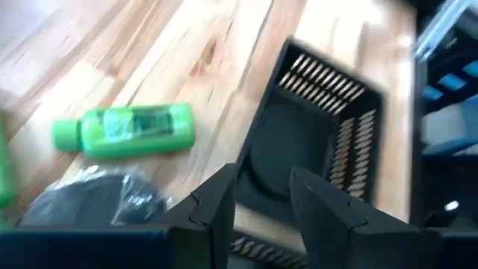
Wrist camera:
> Going sideways, which direction moves the gripper away from the cap at <65, 131>: right or left?
right
> Would translating the green bottle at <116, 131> in the image's +x direction increase its horizontal distance from the gripper? Yes or no?
no
> Would the fingertips overshoot the green bottle if the gripper advanced 3 cm? Yes or no?
no
